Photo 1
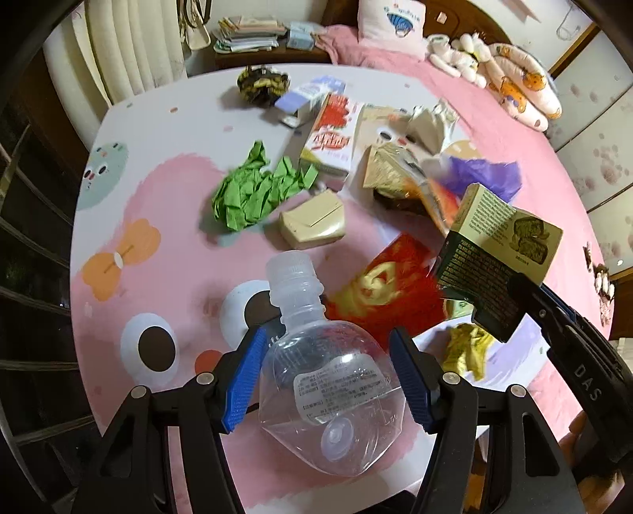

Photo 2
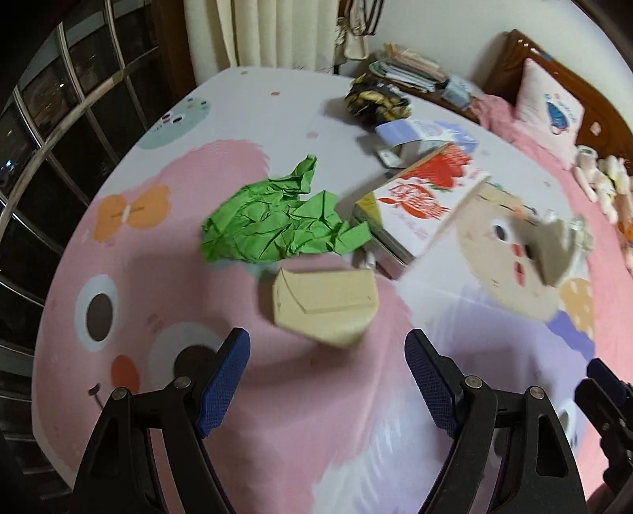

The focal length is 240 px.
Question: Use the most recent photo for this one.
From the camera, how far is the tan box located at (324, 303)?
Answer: Approx. 134 millimeters

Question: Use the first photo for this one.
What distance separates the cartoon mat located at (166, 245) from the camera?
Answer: Approx. 189 millimeters

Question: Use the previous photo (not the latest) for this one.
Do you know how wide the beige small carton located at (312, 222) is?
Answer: Approx. 41 millimeters

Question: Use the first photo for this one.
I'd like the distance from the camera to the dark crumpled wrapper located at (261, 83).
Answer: Approx. 226 millimeters

